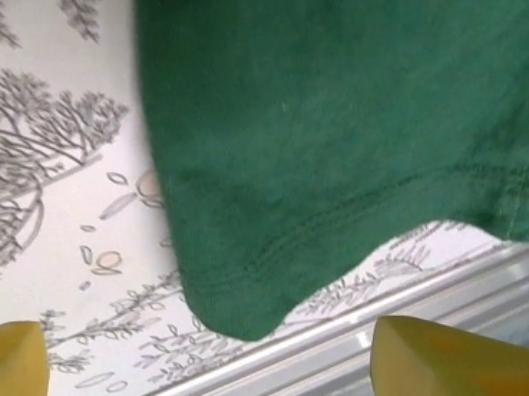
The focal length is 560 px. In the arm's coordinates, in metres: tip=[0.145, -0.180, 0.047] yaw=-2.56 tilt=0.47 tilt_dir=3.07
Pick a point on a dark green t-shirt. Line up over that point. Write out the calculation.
Dark green t-shirt: pixel (353, 9)
Where the gripper would land: (141, 190)
Error right in the image ≈ 0.042 m
Error up in the image ≈ 0.037 m
Image right, in the arm's axes = (cos(yaw), sin(yaw)) = (cos(-2.56), sin(-2.56)) = (-0.836, -0.549)
Image up, in the arm's axes = (-sin(yaw), cos(yaw)) = (0.549, -0.836)
Move = error right × image right + error up × image up = 0.042 × (-0.836, -0.549) + 0.037 × (0.549, -0.836) = (-0.015, -0.054) m
Target = tip + move = (0.145, -0.180) + (-0.015, -0.054) = (0.130, -0.234) m
Length of the move = √((-0.015)² + (-0.054)²) = 0.056 m
Already lined up (within 0.02 m)? 0.056 ≥ 0.02, so no
